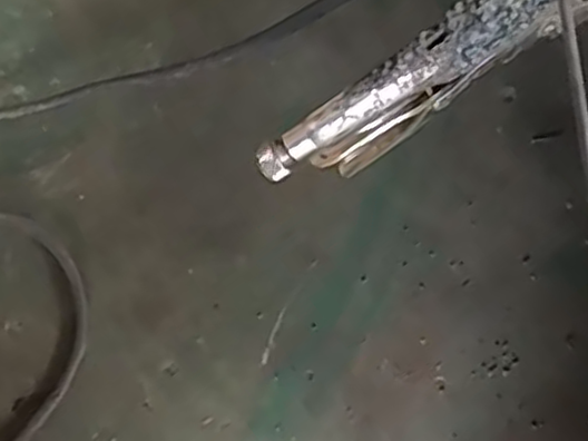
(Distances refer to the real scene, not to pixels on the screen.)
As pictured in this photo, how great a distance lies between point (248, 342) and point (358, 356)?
7.6 centimetres

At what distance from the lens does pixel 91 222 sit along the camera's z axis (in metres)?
0.581

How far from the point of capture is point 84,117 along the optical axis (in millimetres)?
602

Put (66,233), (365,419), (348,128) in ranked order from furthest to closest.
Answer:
(66,233) > (365,419) > (348,128)

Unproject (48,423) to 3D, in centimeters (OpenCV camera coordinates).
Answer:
(-16.4, 13.6, 52.2)

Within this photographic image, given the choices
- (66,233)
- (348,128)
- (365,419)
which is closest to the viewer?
(348,128)

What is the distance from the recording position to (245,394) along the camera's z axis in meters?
0.527

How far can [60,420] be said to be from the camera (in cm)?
52.4

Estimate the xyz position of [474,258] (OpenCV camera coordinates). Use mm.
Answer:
(130, 28, 557)

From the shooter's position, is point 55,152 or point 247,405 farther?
point 55,152

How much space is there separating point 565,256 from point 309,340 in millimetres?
193

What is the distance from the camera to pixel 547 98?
59.9cm

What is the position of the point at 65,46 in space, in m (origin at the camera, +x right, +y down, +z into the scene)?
(-0.187, -0.142, 0.638)

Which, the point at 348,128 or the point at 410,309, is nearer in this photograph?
the point at 348,128

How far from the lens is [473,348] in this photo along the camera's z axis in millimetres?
534

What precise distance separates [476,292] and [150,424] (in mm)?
242

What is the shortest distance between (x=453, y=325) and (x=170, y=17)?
0.343 m

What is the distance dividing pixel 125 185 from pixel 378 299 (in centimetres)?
20.8

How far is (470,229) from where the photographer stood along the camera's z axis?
56.6cm

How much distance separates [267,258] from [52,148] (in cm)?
18.8

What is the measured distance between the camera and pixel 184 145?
59.7 cm

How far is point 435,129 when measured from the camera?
0.596 meters

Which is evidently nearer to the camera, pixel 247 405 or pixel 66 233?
pixel 247 405
